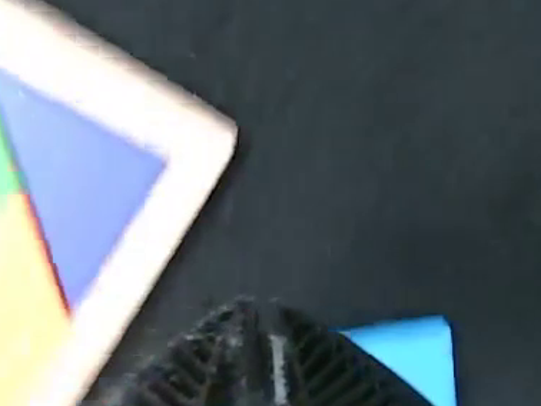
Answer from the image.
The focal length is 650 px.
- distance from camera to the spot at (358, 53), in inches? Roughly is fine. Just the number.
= 6
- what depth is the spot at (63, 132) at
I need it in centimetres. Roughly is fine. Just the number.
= 16
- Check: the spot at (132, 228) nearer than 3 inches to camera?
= no
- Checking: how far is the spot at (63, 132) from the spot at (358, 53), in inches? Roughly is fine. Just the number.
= 3
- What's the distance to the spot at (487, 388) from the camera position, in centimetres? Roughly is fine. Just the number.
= 18
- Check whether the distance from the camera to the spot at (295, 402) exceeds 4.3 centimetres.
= yes
